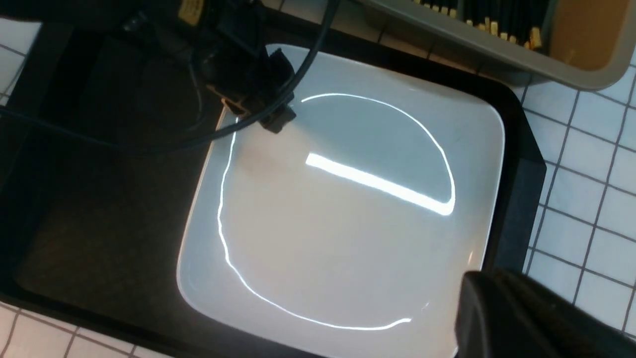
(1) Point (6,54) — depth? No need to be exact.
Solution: 40 centimetres.
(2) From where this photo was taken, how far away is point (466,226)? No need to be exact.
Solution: 38 centimetres.
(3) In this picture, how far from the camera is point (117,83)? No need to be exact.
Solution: 39 centimetres.
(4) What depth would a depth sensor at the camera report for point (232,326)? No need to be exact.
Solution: 35 centimetres.
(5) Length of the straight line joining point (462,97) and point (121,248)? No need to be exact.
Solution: 31 centimetres.
